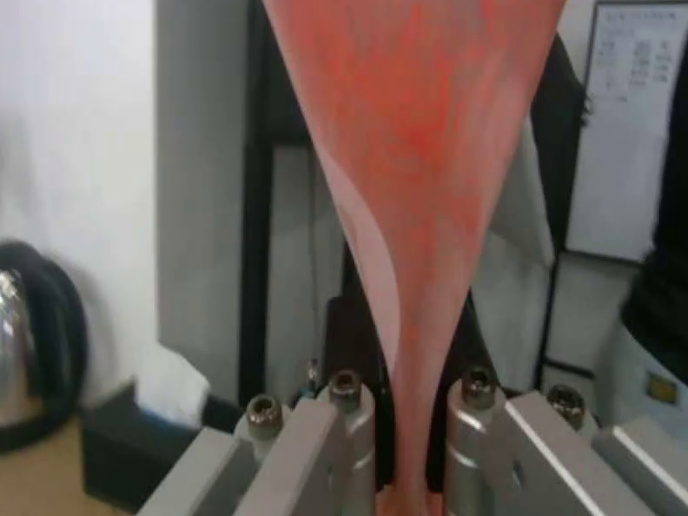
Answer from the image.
Q: how far away is the surface at 51,341 from the camera in this shot
I need it in cm. Number only.
A: 70.4
Q: How much further from the camera does the surface at 643,110 appear to be than the surface at 9,30? I need it in cm. Number only.
A: 125.5
Q: Need depth of the surface at 613,89 from the camera. I need it in cm. Number only.
A: 197.3
Q: Could you estimate how far the surface at 120,291 is from the camera? I need it in cm. Number only.
A: 73.0
Q: Farther one, the surface at 89,314 or the surface at 682,346?
A: surface at 89,314
